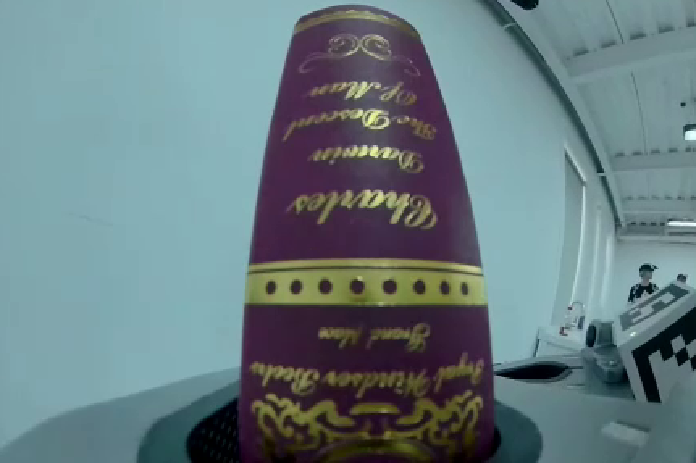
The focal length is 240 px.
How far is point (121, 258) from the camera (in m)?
0.396
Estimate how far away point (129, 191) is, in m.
0.396
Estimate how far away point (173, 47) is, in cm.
39.7
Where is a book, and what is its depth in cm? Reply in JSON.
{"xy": [362, 239], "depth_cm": 6.2}
